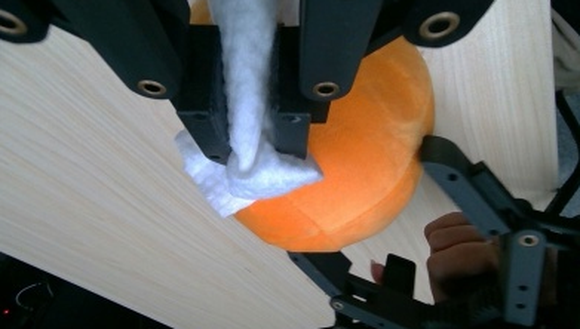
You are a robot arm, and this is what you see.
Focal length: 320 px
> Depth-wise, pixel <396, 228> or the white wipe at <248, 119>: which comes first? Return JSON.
{"value": "white wipe at <248, 119>"}
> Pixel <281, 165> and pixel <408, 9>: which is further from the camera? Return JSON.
{"value": "pixel <281, 165>"}
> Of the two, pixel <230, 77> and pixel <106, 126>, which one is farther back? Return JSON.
{"value": "pixel <106, 126>"}
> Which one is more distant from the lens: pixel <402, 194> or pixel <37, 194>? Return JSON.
{"value": "pixel <37, 194>"}
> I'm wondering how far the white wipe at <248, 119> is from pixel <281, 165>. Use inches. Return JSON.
{"value_in": 0.6}
